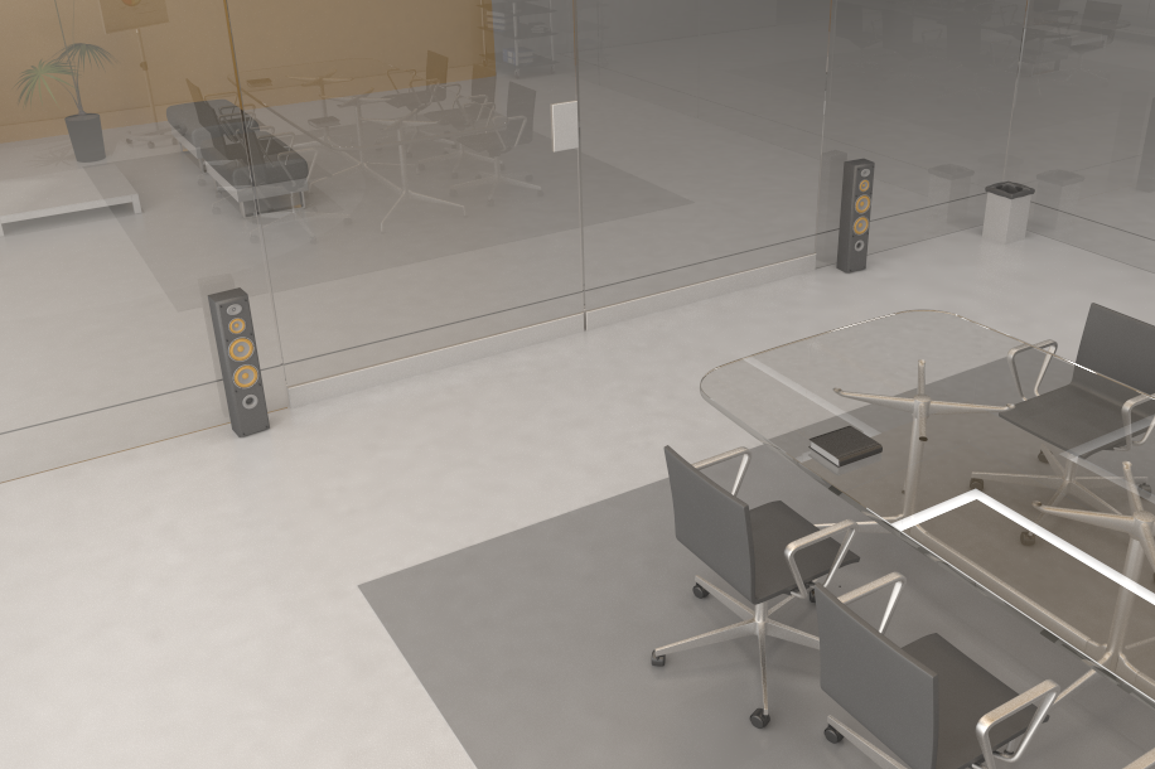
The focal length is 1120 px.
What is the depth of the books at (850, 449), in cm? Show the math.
Endpoints: (809, 440), (882, 449)
Physical size ≈ 24.5 cm
Apparent size = √((882 - 809)² + (449 - 440)²) = 74 px
Distance = focal length × physical size / apparent size = 1120 × 24.5 / 74 = 370.8 cm
